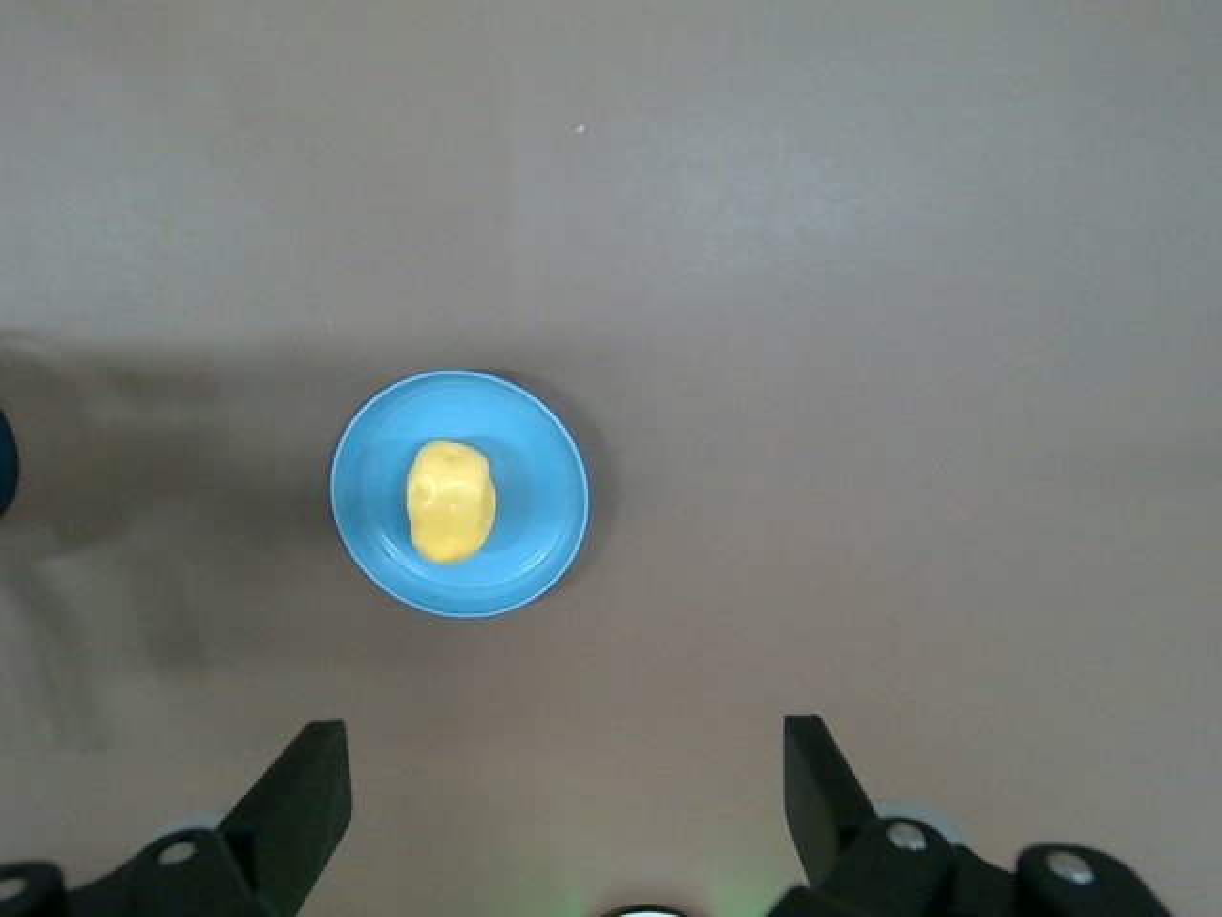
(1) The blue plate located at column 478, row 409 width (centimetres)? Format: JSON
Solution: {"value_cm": 19.7}
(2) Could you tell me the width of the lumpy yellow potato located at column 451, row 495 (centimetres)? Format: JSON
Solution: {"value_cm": 6.4}
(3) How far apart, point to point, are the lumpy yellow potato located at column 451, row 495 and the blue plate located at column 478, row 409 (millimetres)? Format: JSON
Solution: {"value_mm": 72}
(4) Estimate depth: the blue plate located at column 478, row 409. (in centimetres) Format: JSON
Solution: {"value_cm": 56.4}
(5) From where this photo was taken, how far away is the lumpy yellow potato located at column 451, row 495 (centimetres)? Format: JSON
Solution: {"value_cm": 53.6}
